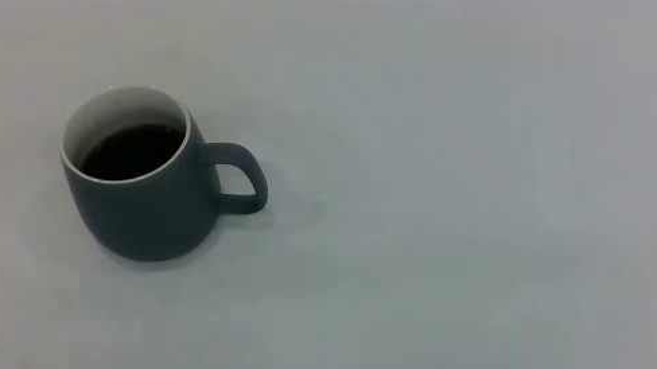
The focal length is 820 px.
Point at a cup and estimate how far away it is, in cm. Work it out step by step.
Position in the image: (143, 193)
Endpoints: (111, 91), (200, 242)
Apparent size = √((200 - 111)² + (242 - 91)²) = 175 px
Actual size ≈ 11.6 cm
Distance = focal length × actual size / apparent size = 820 × 11.6 / 175 = 54.4 cm
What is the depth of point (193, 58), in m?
0.67
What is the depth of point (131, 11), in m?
0.69
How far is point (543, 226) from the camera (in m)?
0.58
